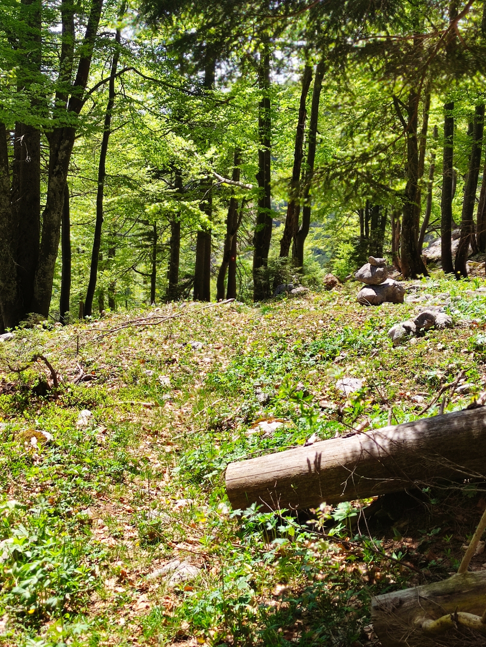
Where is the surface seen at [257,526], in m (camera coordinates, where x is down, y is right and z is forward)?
(1.84, 0.13, 4.04)

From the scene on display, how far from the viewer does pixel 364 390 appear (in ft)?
12.9

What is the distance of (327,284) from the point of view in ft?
49.5

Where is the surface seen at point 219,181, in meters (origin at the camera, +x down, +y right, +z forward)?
(-5.46, -0.90, 17.09)

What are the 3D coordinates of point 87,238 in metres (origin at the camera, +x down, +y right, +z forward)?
(-3.92, -7.15, 20.55)

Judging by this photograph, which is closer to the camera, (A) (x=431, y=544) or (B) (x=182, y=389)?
(A) (x=431, y=544)

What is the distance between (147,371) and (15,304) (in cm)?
593

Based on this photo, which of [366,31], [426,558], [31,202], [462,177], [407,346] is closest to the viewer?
[426,558]

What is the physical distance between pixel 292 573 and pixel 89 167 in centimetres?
1889

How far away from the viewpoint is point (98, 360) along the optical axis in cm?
876

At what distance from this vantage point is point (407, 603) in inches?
100

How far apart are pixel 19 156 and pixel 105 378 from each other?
26.4 feet

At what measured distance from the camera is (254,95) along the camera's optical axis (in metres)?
13.7

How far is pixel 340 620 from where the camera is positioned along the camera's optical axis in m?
2.81

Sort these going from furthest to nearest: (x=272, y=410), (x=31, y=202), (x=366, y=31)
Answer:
(x=31, y=202)
(x=272, y=410)
(x=366, y=31)

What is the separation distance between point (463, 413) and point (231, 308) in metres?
10.1

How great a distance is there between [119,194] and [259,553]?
15.9 meters

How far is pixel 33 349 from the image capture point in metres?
8.79

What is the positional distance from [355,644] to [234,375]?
531 centimetres

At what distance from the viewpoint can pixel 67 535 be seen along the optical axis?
12.7ft

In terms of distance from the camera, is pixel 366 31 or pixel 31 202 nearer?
pixel 366 31

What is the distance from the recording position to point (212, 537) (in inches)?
156

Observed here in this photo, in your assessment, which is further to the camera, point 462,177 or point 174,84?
point 462,177
